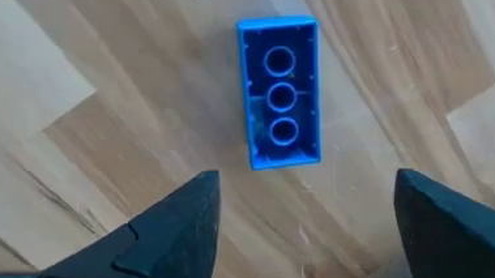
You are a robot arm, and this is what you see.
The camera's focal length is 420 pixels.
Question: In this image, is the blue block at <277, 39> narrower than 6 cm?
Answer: Yes.

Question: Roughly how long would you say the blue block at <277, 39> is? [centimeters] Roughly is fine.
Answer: 7

